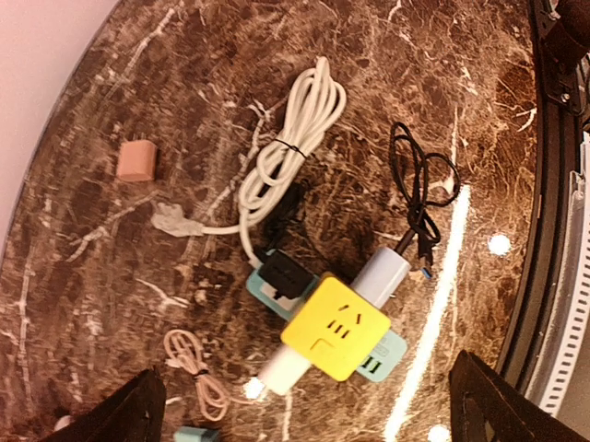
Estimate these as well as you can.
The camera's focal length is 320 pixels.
Determine whether the spot at (515, 362) is positioned farther from the camera than the spot at (194, 112). -> no
Report the depth value at the spot at (461, 416). -> 77 mm
What depth would a depth sensor at the camera report for the spot at (490, 317)? -> 278 mm
what depth is the spot at (77, 248) at -> 353 mm
Estimate how far from the lens the spot at (363, 175) is. -> 322 mm
Give me the direct distance from the spot at (77, 248) to the spot at (80, 133). -> 170 mm
From the camera, how far is the spot at (80, 133)? -> 386 mm
